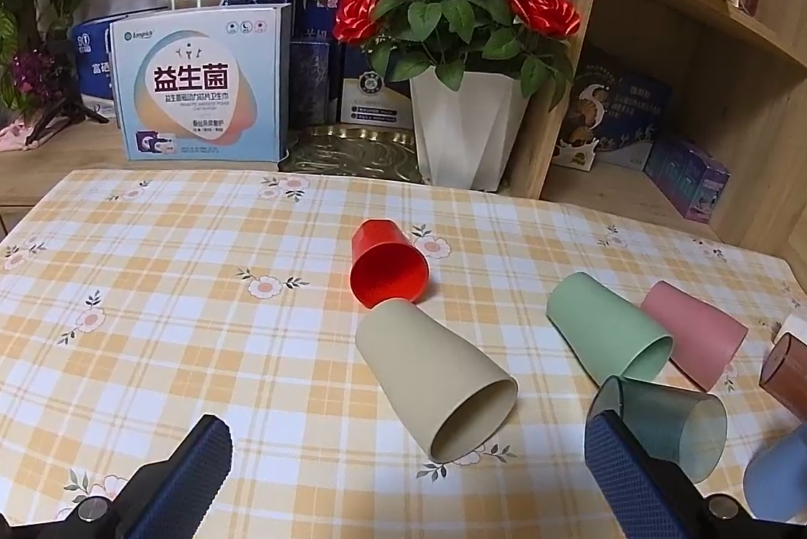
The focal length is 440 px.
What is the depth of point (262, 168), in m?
0.600
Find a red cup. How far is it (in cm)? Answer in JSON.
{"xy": [391, 267], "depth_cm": 38.6}
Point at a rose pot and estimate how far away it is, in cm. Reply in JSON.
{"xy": [466, 128], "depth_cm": 51.7}
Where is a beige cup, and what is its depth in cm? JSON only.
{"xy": [451, 396], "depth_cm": 23.9}
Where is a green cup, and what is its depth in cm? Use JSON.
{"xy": [610, 334], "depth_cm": 31.0}
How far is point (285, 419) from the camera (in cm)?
28.4
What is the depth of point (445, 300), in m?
0.399
